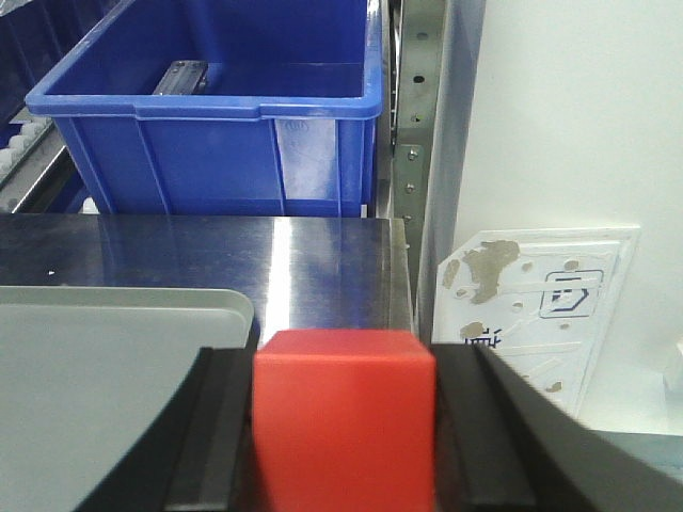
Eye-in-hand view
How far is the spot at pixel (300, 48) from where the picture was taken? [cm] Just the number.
90.5
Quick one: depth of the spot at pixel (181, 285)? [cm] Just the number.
49.9
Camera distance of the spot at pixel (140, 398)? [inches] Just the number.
15.5
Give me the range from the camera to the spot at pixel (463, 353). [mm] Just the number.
108
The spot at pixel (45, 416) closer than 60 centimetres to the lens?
yes
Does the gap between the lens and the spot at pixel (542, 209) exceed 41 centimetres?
yes
